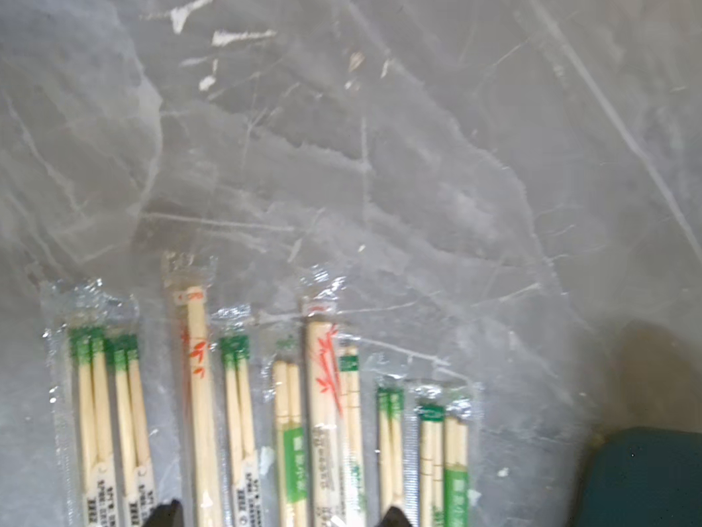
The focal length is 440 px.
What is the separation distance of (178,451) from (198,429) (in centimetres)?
1.1

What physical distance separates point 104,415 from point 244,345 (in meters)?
0.057

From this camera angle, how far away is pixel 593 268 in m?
0.283

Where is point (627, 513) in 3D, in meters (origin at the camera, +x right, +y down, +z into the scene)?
(0.126, 0.110, 0.232)

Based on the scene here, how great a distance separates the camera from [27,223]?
0.459ft

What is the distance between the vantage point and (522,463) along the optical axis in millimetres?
241

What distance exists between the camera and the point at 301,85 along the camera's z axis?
202 millimetres

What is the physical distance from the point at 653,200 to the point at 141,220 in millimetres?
307

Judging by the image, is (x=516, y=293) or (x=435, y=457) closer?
(x=435, y=457)

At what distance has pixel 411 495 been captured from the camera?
0.206 meters

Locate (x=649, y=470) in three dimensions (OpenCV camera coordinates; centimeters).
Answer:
(13.7, 9.2, 23.7)

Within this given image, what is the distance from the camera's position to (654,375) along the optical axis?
29.8 centimetres

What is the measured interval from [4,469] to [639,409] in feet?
1.052

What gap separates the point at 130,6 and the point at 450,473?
233 millimetres

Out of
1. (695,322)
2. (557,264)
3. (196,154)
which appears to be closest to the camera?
(196,154)

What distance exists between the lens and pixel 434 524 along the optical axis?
8.10 inches

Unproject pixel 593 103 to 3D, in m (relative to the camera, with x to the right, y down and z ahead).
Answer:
(0.139, -0.088, 0.301)

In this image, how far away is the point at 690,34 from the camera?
360 millimetres

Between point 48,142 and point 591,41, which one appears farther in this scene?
point 591,41

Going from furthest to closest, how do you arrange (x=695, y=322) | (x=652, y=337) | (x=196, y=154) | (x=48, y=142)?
(x=695, y=322) > (x=652, y=337) > (x=196, y=154) > (x=48, y=142)

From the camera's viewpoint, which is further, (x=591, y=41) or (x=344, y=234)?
(x=591, y=41)

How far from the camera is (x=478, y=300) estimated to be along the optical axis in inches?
9.42

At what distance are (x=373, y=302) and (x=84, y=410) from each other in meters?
0.127
